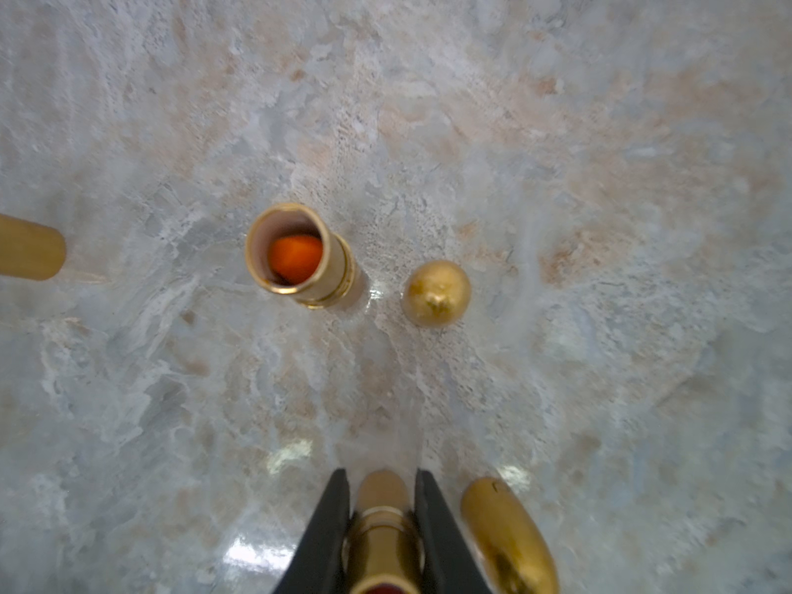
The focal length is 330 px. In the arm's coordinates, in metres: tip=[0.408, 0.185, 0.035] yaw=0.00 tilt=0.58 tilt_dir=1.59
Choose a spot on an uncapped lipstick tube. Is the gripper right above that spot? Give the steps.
Uncapped lipstick tube: at (382, 545)
Spot straight below the gripper: (389, 487)
Error right in the picture ≈ -0.002 m
Error up in the picture ≈ -0.002 m
Picture right, in the arm's axes = (cos(yaw), sin(yaw)) = (cos(0.00), sin(0.00)) = (1.000, 0.000)
Picture up, in the arm's axes = (-sin(yaw), cos(yaw)) = (0.000, 1.000)
Move = error right · picture right + error up · picture up = -0.002 · (1.000, 0.000) + (-0.002) · (0.000, 1.000) = (-0.002, -0.002) m
New position = tip + move = (0.408, 0.185) + (-0.002, -0.002) = (0.406, 0.183) m
Length of the move = √((-0.002)² + (-0.002)²) = 0.003 m
Lined up (within 0.02 m)? 0.003 < 0.02, so yes
